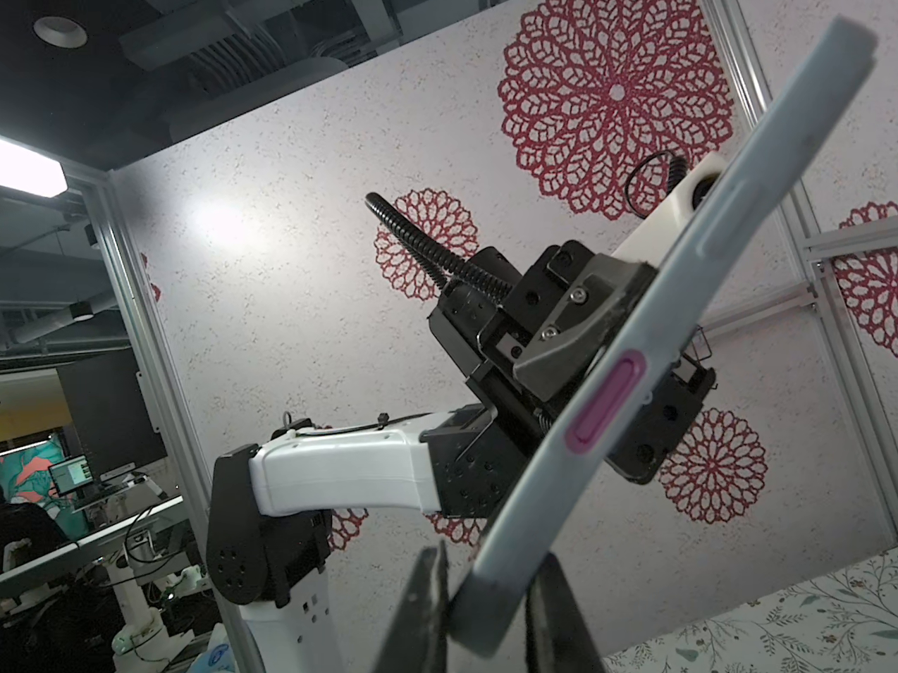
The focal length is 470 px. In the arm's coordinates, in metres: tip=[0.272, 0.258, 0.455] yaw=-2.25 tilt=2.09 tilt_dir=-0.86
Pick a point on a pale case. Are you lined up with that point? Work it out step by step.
Pale case: pixel (681, 306)
Where the gripper would land if lowered straight down: below the picture
Gap right in the picture ≈ 0.049 m
Gap up in the picture ≈ -0.013 m, ignoring height (the point only appears above the landing spot because of the viewpoint)
Picture right, in the arm's axes = (cos(yaw), sin(yaw)) = (cos(-2.25), sin(-2.25)) = (-0.628, -0.778)
Picture up, in the arm's axes = (-sin(yaw), cos(yaw)) = (0.778, -0.628)
Move = gap right · picture right + gap up · picture up = 0.049 · (-0.628, -0.778) + (-0.013) · (0.778, -0.628) = (-0.041, -0.030) m
Target = tip + move = (0.272, 0.258) + (-0.041, -0.030) = (0.231, 0.228) m
Length of the move = √((-0.041)² + (-0.030)²) = 0.051 m
Lined up (within 0.02 m)? 0.051 ≥ 0.02, so no
